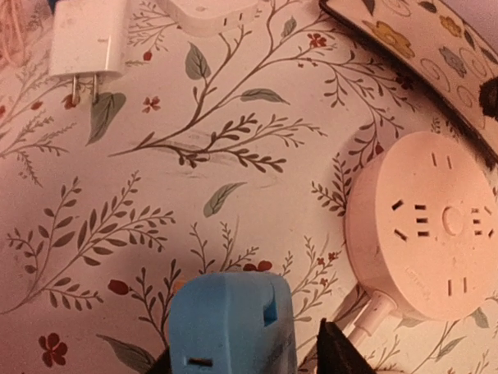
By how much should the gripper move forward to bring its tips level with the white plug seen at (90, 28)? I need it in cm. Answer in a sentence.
The forward offset of the white plug seen at (90, 28) from the gripper's fingertips along the tool axis is 6.7 centimeters.
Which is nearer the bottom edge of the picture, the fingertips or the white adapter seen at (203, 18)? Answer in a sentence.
The fingertips are closer to the bottom edge than the white adapter seen at (203, 18).
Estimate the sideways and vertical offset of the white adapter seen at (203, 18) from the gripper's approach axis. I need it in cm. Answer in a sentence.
To line the gripper up with the white adapter seen at (203, 18) in its own frame, it should move 3.5 centimeters left and 12.0 centimeters up.
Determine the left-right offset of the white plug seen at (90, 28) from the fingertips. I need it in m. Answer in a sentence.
The left/right gap between the gripper fingers and the white plug seen at (90, 28) measures 0.084 meters left.
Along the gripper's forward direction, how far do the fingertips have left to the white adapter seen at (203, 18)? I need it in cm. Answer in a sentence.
Measured along the approach axis, the fingertips are short of the white adapter seen at (203, 18) by 11.3 centimeters.
